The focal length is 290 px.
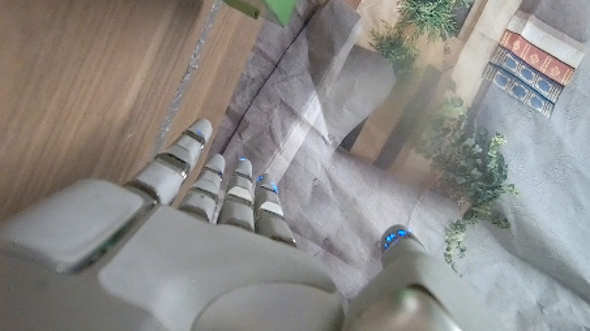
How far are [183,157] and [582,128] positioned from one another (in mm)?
729

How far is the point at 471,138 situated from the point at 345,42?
270 millimetres

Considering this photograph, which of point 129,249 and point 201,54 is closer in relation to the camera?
point 129,249

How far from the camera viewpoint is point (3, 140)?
101 mm

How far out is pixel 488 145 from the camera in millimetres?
554

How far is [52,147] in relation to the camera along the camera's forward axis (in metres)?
0.128

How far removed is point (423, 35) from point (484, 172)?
0.809 feet

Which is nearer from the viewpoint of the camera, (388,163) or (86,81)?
(86,81)

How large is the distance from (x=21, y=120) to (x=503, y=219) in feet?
2.208

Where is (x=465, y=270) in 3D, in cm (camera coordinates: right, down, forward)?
(30.9, 17.8, 58.3)

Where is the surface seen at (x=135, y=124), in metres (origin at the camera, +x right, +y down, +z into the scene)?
(-0.116, -0.028, 0.199)

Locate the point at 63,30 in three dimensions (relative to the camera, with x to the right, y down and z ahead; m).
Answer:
(-0.095, -0.051, 0.109)

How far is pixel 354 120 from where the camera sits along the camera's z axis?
556mm

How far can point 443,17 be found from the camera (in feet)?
1.816

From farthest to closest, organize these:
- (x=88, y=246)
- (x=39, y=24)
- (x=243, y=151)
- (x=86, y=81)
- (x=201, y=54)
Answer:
(x=243, y=151) > (x=201, y=54) > (x=86, y=81) > (x=39, y=24) > (x=88, y=246)

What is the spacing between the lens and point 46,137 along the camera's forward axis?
0.122 metres

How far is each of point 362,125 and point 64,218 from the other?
0.532 metres

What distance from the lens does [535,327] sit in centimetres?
59.1

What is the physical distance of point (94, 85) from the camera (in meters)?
0.140

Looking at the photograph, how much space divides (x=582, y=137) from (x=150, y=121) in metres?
0.725

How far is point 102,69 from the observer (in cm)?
14.1

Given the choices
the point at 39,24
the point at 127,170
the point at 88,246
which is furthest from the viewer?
the point at 127,170

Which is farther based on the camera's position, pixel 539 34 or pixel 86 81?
pixel 539 34
